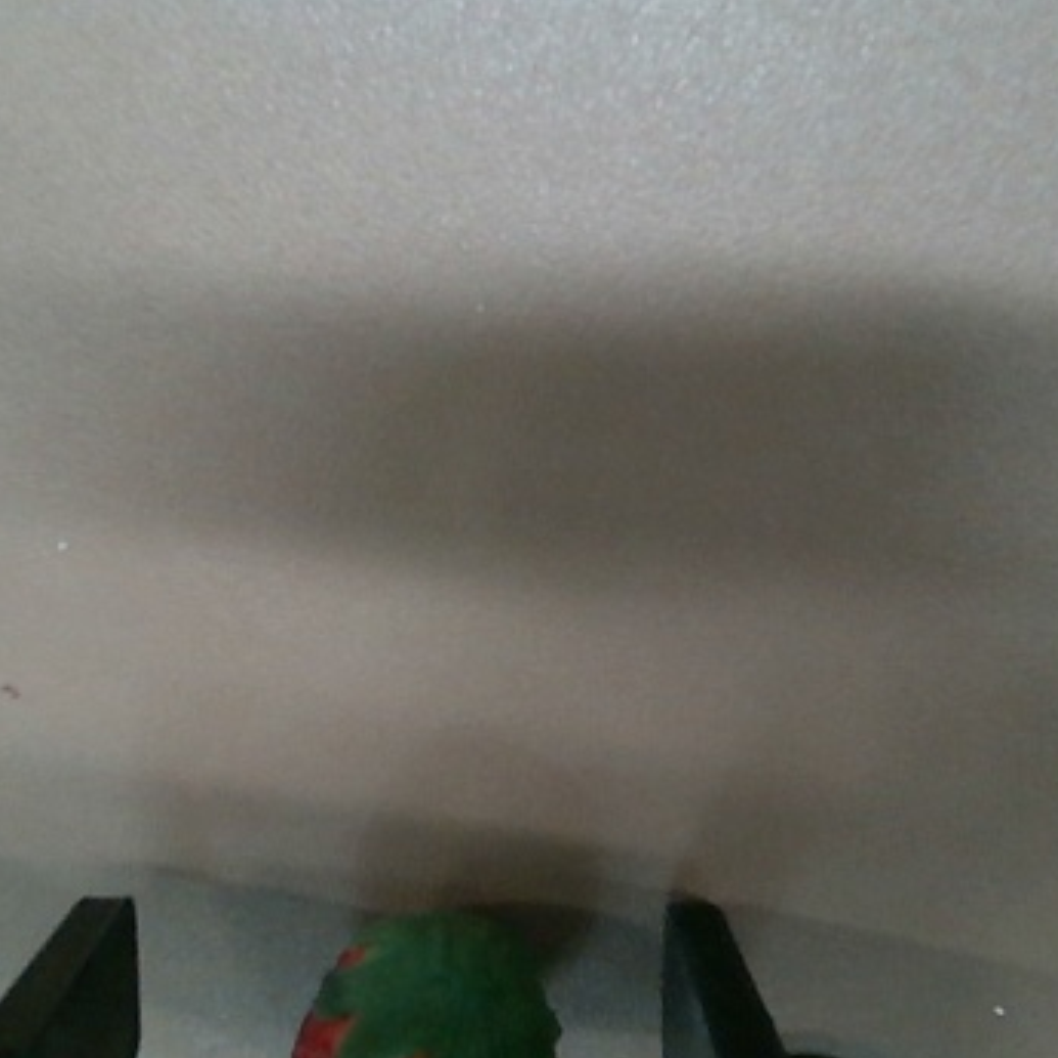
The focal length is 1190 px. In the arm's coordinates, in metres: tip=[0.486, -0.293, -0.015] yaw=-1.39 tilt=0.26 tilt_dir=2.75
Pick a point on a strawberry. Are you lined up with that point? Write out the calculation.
Strawberry: at (424, 1053)
Going straight down, the gripper lands at: (397, 950)
Gap right in the image ~ 0.011 m
Gap up in the image ~ 0.015 m (measured in the arm's xy plane; from this camera angle, the point appears below the landing spot)
Image right, in the arm's axes = (cos(yaw), sin(yaw)) = (cos(-1.39), sin(-1.39)) = (0.180, -0.984)
Image up, in the arm's axes = (-sin(yaw), cos(yaw)) = (0.984, 0.180)
Move = gap right * image right + gap up * image up = 0.011 * (0.180, -0.984) + 0.015 * (0.984, 0.180) = (0.017, -0.008) m
Target = tip + move = (0.486, -0.293) + (0.017, -0.008) = (0.503, -0.301) m
Distance to move = sqrt(0.017**2 + (-0.008)**2) = 0.019 m
Lined up (within 0.02 m)? 0.019 < 0.02, so yes
